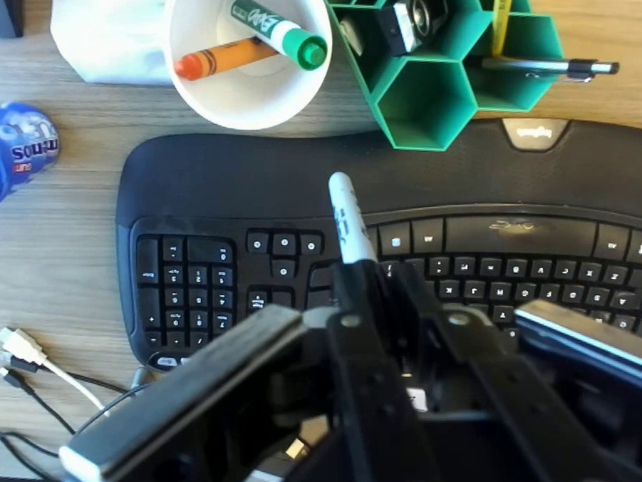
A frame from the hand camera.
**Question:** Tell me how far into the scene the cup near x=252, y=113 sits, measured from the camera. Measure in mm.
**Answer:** I'd estimate 304 mm.

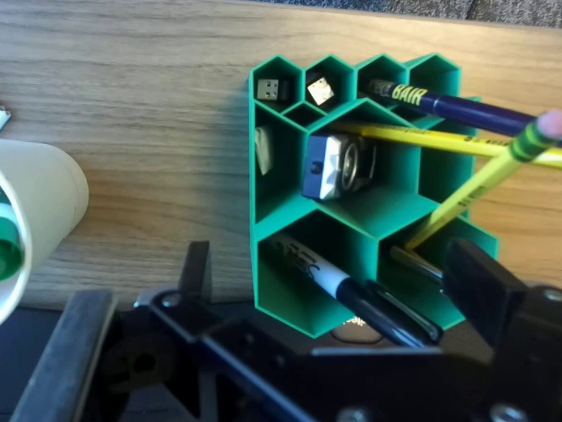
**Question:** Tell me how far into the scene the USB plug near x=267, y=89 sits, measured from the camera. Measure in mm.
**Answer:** I'd estimate 246 mm.

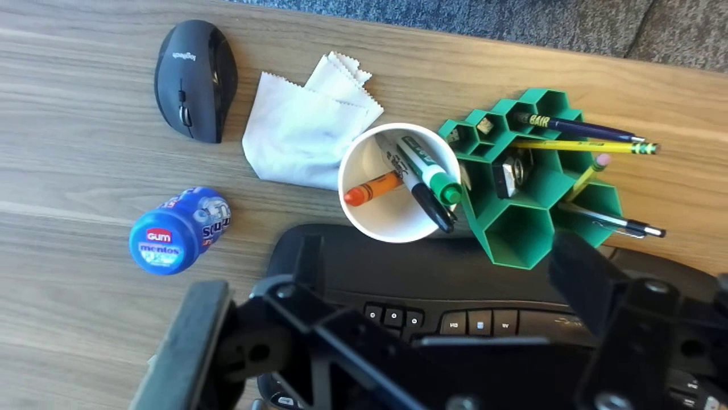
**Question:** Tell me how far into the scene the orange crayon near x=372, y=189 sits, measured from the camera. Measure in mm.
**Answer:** I'd estimate 320 mm.

